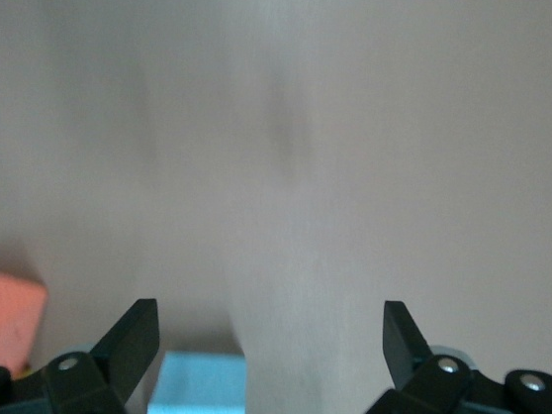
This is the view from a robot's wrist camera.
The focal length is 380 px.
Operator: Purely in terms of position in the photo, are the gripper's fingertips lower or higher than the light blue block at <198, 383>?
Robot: The gripper's fingertips are higher in the photo.
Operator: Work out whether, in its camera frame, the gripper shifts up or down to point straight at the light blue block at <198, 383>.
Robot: Should be down.
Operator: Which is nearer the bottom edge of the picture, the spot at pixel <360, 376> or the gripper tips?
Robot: The spot at pixel <360, 376> is nearer the bottom of the picture than the gripper tips.
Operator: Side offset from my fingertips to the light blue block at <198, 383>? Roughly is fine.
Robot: 5 cm left, approximately.
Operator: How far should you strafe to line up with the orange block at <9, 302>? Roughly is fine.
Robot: About 17 cm left.
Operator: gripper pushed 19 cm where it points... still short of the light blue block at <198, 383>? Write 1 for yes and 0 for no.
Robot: 0
